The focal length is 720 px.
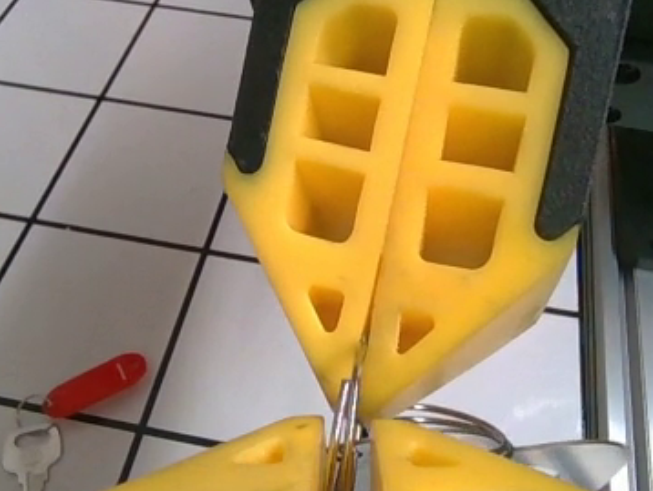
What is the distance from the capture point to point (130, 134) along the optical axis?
43.9cm

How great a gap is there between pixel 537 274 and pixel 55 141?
39.4 centimetres

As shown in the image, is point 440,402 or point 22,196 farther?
point 22,196

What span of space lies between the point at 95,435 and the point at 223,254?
11.0 centimetres

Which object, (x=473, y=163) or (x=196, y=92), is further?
(x=196, y=92)

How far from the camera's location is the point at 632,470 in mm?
328

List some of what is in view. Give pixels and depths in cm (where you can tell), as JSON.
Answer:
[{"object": "keyring", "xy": [345, 433]}, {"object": "keys", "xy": [95, 384], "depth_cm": 34.0}]

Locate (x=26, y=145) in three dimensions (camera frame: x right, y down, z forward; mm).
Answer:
(-180, -61, 432)

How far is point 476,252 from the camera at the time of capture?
0.352 feet

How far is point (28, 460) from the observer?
325 mm

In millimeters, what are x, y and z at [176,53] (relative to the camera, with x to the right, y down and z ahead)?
(-102, -130, 482)

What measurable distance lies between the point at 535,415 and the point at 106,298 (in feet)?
0.716

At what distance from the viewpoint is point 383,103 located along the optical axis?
100 mm

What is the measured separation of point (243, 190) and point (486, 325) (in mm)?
39

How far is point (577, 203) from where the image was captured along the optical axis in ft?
0.312

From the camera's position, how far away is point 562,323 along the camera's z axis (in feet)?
1.208

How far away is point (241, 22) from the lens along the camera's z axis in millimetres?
504

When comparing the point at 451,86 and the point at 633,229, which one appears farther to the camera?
the point at 633,229
